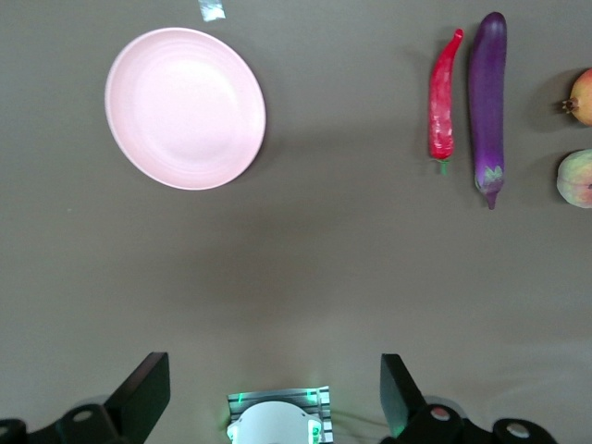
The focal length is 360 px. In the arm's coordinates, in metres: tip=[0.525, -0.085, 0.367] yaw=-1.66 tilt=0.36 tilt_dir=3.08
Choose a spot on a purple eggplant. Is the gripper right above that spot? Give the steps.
Purple eggplant: pixel (487, 53)
Where the gripper would land: (286, 154)
Error right in the image: about 0.243 m
Error up in the image: about 0.125 m
Image right, in the arm's axes = (cos(yaw), sin(yaw)) = (cos(-1.66), sin(-1.66)) = (-0.089, -0.996)
Image up, in the arm's axes = (-sin(yaw), cos(yaw)) = (0.996, -0.089)
Move = error right * image right + error up * image up = 0.243 * (-0.089, -0.996) + 0.125 * (0.996, -0.089) = (0.103, -0.253) m
New position = tip + move = (0.525, -0.085) + (0.103, -0.253) = (0.628, -0.338) m
Length of the move = sqrt(0.103^2 + (-0.253)^2) = 0.273 m
Lined up (within 0.02 m)? 0.273 >= 0.02, so no
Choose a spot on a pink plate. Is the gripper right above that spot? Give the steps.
Pink plate: pixel (186, 105)
Where the gripper would land: (286, 154)
Error right in the image: about -0.129 m
Error up in the image: about 0.070 m
Image right, in the arm's axes = (cos(yaw), sin(yaw)) = (cos(-1.66), sin(-1.66)) = (-0.089, -0.996)
Image up, in the arm's axes = (-sin(yaw), cos(yaw)) = (0.996, -0.089)
Move = error right * image right + error up * image up = -0.129 * (-0.089, -0.996) + 0.070 * (0.996, -0.089) = (0.081, 0.122) m
New position = tip + move = (0.525, -0.085) + (0.081, 0.122) = (0.606, 0.037) m
Length of the move = sqrt(0.081^2 + 0.122^2) = 0.146 m
Lined up (within 0.02 m)? 0.146 >= 0.02, so no
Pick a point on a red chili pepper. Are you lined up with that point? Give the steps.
Red chili pepper: pixel (440, 82)
Where the gripper would land: (286, 154)
Error right in the image: about 0.198 m
Error up in the image: about 0.092 m
Image right, in the arm's axes = (cos(yaw), sin(yaw)) = (cos(-1.66), sin(-1.66)) = (-0.089, -0.996)
Image up, in the arm's axes = (-sin(yaw), cos(yaw)) = (0.996, -0.089)
Move = error right * image right + error up * image up = 0.198 * (-0.089, -0.996) + 0.092 * (0.996, -0.089) = (0.074, -0.205) m
New position = tip + move = (0.525, -0.085) + (0.074, -0.205) = (0.599, -0.290) m
Length of the move = sqrt(0.074^2 + (-0.205)^2) = 0.218 m
Lined up (within 0.02 m)? 0.218 >= 0.02, so no
